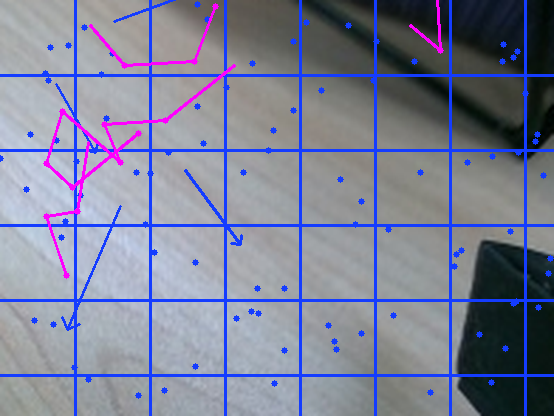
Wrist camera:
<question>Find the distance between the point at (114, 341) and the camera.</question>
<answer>12.4 centimeters</answer>
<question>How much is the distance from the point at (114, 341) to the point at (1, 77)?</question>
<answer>7.6 centimeters</answer>
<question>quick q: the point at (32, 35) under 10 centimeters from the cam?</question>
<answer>no</answer>
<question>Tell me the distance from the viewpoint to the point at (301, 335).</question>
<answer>13.1 centimeters</answer>
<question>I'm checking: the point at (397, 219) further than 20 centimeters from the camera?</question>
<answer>no</answer>
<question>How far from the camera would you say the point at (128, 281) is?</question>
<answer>13.0 centimeters</answer>
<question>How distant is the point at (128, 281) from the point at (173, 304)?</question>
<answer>1.1 centimeters</answer>
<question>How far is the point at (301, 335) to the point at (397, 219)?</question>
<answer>3.5 centimeters</answer>
